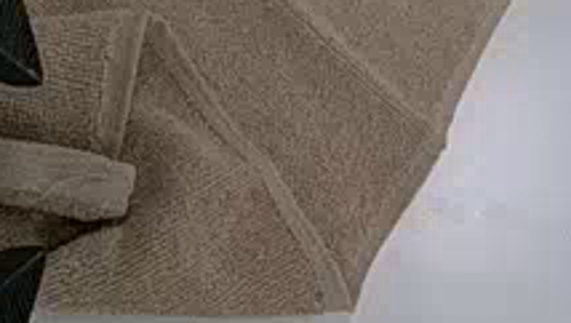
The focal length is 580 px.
Measured in 3D, the distance from the surface at <566, 238> to the surface at <425, 284> is 0.10 m.
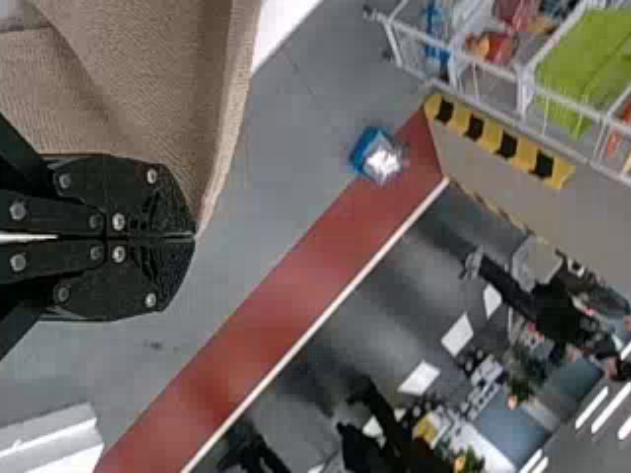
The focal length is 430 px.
Measured in 3D, the distance from the surface at <348, 347> to the surface at <350, 383> is 0.83 m.
